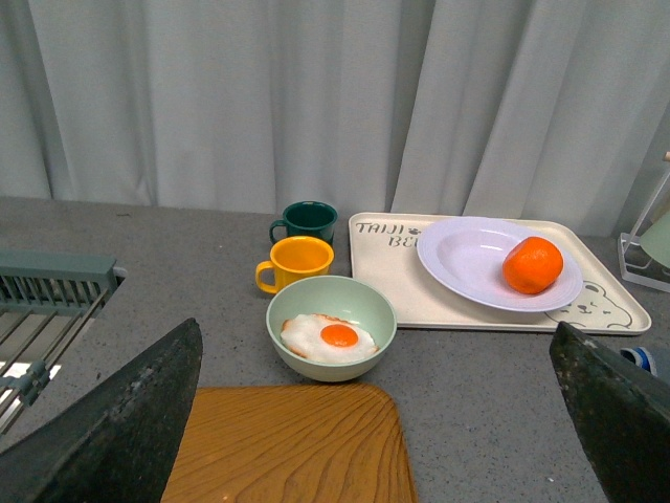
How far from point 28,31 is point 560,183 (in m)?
0.834

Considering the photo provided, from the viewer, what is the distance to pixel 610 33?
557 millimetres

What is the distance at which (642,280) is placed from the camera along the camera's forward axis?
62.2 cm

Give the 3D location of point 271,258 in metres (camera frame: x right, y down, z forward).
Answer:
(-0.074, 0.001, 0.494)

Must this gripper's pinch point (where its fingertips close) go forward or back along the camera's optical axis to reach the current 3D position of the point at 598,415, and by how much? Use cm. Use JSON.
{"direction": "back", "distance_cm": 2.0}

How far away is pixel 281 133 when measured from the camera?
659 mm

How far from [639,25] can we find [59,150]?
882mm

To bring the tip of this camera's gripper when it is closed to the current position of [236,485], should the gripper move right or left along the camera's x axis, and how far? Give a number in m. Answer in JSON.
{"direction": "left", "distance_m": 0.087}

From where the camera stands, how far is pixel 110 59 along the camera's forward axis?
1.959 ft

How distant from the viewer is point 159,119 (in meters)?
0.643

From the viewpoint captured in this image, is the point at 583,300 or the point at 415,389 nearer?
the point at 415,389

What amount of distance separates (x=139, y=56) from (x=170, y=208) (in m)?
0.245

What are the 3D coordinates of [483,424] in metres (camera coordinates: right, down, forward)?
(0.143, 0.160, 0.398)

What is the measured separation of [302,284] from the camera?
47.7cm

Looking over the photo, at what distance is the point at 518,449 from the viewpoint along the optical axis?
14.86 inches

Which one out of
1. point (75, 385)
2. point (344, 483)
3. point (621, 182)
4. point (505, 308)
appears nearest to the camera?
point (344, 483)

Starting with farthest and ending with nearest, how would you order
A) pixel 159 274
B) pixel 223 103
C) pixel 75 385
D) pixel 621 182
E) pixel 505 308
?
pixel 621 182 > pixel 223 103 > pixel 159 274 > pixel 505 308 > pixel 75 385

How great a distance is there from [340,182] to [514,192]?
287 millimetres

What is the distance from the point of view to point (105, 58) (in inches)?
23.35

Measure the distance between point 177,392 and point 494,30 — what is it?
63.7cm

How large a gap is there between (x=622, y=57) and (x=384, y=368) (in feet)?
1.756

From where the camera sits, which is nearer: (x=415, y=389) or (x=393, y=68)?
(x=415, y=389)

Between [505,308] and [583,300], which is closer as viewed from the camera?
[505,308]

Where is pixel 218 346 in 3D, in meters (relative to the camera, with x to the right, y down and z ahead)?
(-0.129, 0.098, 0.464)

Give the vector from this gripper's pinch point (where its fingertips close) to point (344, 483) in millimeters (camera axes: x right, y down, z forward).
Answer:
(-2, 162, 230)

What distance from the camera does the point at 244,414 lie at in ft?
1.246

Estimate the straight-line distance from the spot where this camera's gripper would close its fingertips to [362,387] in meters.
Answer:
0.333
